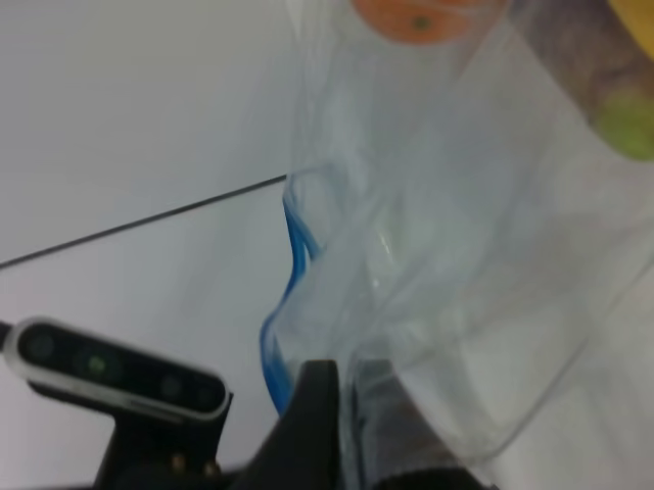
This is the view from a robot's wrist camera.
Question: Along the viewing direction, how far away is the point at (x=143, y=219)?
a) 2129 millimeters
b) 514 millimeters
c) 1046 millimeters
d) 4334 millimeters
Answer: b

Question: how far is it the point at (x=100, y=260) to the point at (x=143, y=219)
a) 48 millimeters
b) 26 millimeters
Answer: a

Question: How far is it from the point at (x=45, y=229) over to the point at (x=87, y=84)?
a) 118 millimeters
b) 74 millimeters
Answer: a

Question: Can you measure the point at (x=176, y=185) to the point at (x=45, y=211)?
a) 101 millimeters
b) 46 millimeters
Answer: a

